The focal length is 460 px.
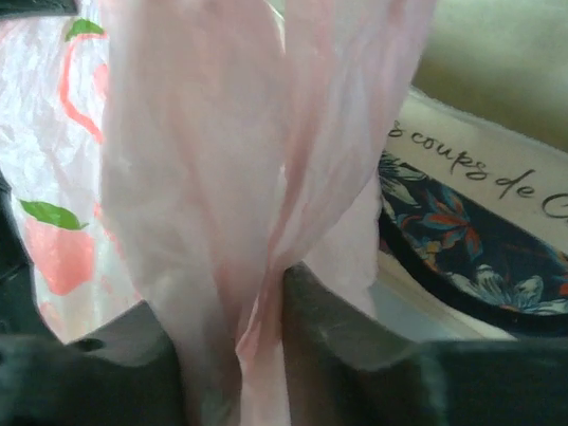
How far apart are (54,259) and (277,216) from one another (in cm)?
24.3

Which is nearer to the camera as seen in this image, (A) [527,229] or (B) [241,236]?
(B) [241,236]

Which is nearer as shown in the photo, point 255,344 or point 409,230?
point 255,344

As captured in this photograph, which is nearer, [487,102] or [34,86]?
[34,86]

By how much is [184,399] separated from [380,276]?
0.36 meters

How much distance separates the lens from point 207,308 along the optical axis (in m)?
0.10

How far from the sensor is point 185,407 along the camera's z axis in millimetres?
82

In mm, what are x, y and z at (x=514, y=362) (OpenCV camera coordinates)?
(17, 11, 36)

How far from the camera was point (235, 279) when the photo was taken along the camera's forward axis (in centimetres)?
11.7

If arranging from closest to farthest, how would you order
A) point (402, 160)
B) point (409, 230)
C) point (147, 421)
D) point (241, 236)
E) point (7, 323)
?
point (147, 421) → point (241, 236) → point (402, 160) → point (409, 230) → point (7, 323)

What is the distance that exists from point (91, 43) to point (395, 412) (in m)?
0.28

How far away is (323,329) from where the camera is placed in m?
0.08

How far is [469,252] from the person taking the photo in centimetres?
31.4

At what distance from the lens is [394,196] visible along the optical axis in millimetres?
334

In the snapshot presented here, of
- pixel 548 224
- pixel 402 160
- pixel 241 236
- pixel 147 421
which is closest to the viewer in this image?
pixel 147 421

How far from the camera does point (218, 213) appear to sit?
0.374 feet

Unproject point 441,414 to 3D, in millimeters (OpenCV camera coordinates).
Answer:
(12, 15, 35)

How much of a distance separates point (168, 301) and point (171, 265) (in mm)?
11

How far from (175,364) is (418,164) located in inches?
10.04

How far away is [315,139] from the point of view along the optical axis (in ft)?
0.43

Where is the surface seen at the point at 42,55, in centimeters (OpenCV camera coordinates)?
(-15.0, -9.8, 26.7)

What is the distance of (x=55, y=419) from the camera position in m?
0.04

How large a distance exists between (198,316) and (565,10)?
30.3 centimetres
